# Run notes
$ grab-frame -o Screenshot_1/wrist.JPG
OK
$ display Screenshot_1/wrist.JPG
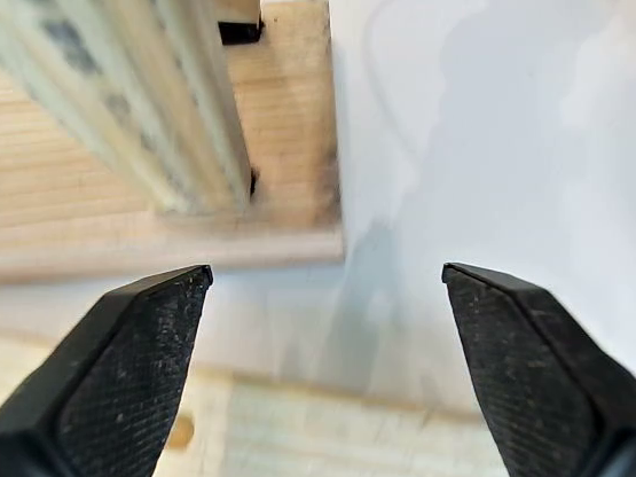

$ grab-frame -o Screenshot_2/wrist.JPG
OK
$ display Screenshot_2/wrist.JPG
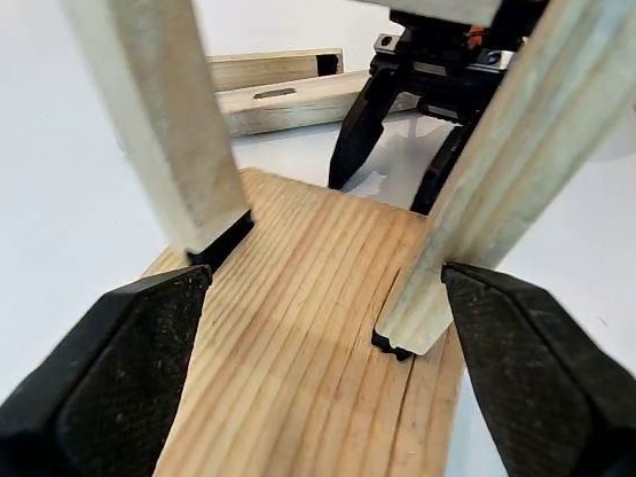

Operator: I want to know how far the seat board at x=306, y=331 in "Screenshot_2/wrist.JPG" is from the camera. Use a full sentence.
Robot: Measured from the camera, the seat board at x=306, y=331 in "Screenshot_2/wrist.JPG" is 0.137 metres away.
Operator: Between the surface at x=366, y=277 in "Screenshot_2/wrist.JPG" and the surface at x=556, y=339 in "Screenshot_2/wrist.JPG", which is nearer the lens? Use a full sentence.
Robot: Out of the surface at x=556, y=339 in "Screenshot_2/wrist.JPG" and the surface at x=366, y=277 in "Screenshot_2/wrist.JPG", closest to the camera is the surface at x=556, y=339 in "Screenshot_2/wrist.JPG".
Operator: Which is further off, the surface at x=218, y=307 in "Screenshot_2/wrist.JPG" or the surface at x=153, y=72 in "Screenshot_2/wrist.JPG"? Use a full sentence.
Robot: For the surface at x=218, y=307 in "Screenshot_2/wrist.JPG" versus the surface at x=153, y=72 in "Screenshot_2/wrist.JPG", the deeper object is the surface at x=218, y=307 in "Screenshot_2/wrist.JPG".
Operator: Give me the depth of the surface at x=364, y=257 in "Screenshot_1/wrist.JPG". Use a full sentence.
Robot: In camera coordinates, the surface at x=364, y=257 in "Screenshot_1/wrist.JPG" has a depth of 0.145 metres.
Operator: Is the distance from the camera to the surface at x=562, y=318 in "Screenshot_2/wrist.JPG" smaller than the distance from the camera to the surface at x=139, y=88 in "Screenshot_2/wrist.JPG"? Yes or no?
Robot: yes
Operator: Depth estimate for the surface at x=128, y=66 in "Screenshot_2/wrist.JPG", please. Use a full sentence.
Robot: Relative to the camera, the surface at x=128, y=66 in "Screenshot_2/wrist.JPG" sits at a depth of 0.098 metres.
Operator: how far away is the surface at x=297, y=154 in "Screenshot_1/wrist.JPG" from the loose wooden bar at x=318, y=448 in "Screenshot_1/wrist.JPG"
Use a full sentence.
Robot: A string stretched from the loose wooden bar at x=318, y=448 in "Screenshot_1/wrist.JPG" to the surface at x=297, y=154 in "Screenshot_1/wrist.JPG" would measure 0.106 metres.
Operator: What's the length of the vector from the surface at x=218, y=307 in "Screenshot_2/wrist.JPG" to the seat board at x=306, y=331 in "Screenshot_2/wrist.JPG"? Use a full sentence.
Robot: The estimated distance from the seat board at x=306, y=331 in "Screenshot_2/wrist.JPG" to the surface at x=218, y=307 in "Screenshot_2/wrist.JPG" is 0.039 metres.
